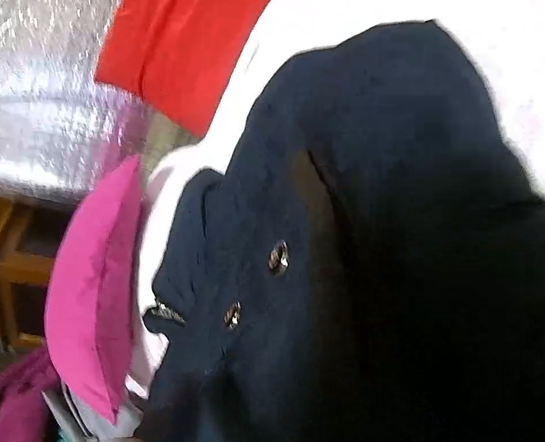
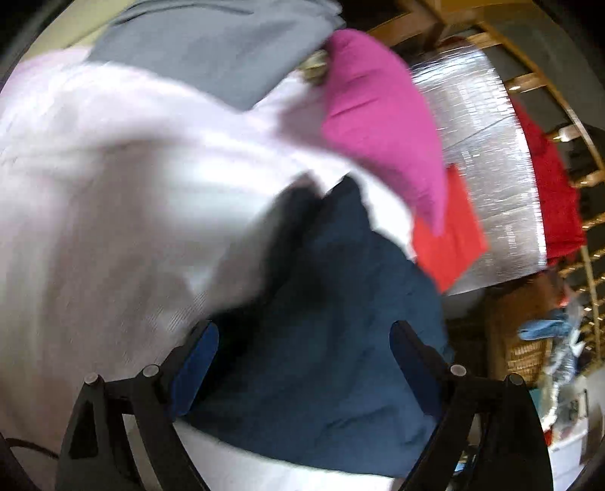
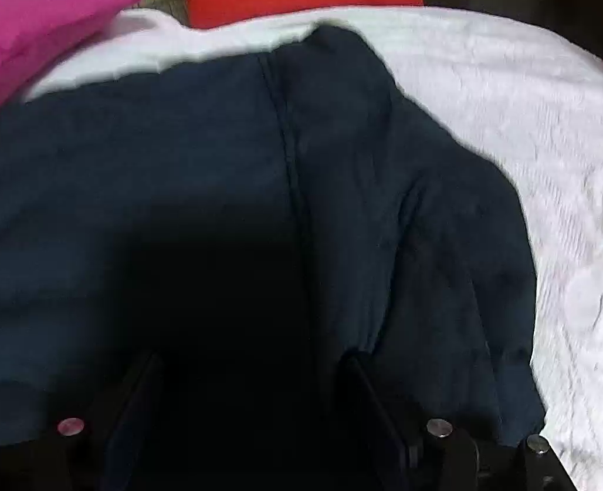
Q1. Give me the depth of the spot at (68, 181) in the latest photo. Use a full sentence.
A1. The spot at (68, 181) in the latest photo is at a depth of 15.7 centimeters.

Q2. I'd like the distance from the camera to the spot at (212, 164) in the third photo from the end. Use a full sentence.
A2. Along the camera's viewing axis, the spot at (212, 164) in the third photo from the end is 43.9 centimeters out.

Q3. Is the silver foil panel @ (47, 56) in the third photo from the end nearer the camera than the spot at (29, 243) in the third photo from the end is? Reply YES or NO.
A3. YES

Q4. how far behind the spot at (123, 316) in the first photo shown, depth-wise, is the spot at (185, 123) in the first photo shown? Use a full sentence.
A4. Measured from the camera, the spot at (185, 123) in the first photo shown sits behind the spot at (123, 316) in the first photo shown by 11.2 centimeters.

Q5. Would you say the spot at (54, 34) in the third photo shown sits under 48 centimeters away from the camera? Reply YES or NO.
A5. YES

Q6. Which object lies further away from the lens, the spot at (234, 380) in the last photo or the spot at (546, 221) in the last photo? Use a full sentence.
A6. Out of the spot at (234, 380) in the last photo and the spot at (546, 221) in the last photo, the one further from the camera is the spot at (546, 221) in the last photo.

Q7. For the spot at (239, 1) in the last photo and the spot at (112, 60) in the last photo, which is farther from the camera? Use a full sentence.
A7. Comparing the spot at (112, 60) in the last photo and the spot at (239, 1) in the last photo, the more distant object is the spot at (239, 1) in the last photo.

